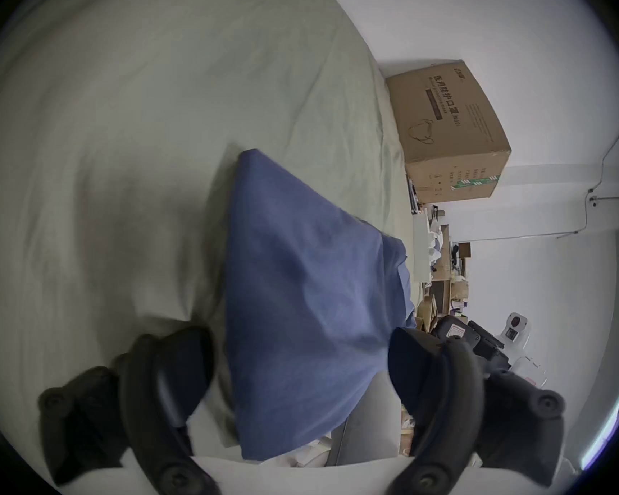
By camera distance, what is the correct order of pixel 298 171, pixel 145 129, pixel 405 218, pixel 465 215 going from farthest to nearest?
1. pixel 465 215
2. pixel 405 218
3. pixel 298 171
4. pixel 145 129

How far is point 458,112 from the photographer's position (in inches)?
23.93

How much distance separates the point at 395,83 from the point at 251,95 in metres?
1.149

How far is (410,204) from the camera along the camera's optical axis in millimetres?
742

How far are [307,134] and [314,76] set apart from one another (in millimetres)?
95

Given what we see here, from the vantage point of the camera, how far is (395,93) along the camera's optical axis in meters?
0.791

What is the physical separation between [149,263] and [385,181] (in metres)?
0.383

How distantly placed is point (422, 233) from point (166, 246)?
0.844 m

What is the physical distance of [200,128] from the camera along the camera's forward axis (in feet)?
0.267

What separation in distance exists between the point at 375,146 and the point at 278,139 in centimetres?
27.6

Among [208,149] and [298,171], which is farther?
[298,171]

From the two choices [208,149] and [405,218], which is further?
[405,218]

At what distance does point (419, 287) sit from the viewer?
0.866 m

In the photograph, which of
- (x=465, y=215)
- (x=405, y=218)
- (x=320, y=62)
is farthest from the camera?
(x=465, y=215)

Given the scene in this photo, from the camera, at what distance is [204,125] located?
83mm

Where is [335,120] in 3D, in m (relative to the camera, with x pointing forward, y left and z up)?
(0.207, -0.032, 0.148)

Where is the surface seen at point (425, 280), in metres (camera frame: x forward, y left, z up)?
(0.716, -0.455, -0.135)

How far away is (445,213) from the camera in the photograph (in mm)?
2546

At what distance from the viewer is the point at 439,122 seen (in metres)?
0.663

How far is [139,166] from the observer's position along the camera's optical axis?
6.0 centimetres

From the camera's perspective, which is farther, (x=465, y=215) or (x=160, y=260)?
(x=465, y=215)

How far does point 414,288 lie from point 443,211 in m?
2.414

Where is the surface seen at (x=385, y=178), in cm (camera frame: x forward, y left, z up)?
(36.2, -14.6, 13.1)
